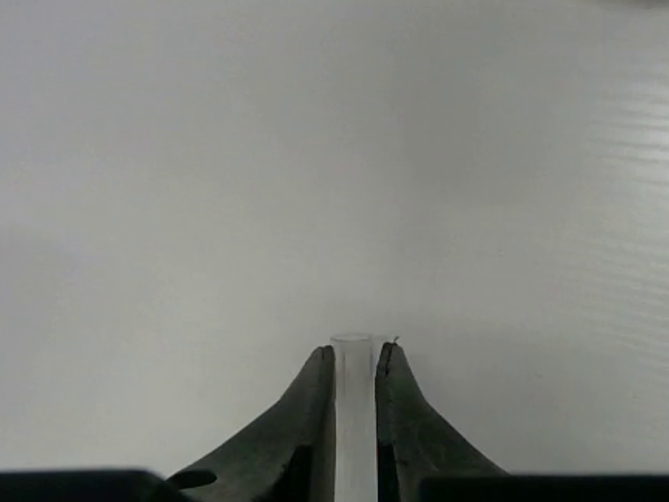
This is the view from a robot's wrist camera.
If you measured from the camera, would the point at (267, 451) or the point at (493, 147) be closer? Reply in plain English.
Should be the point at (267, 451).
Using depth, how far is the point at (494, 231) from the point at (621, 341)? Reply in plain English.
Approximately 4.8 cm.
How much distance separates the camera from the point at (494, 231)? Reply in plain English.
Roughly 18.0 cm from the viewpoint.
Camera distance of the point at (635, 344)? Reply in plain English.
Roughly 16.3 cm.
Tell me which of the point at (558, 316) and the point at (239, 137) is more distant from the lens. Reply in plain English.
The point at (239, 137), it's more distant.
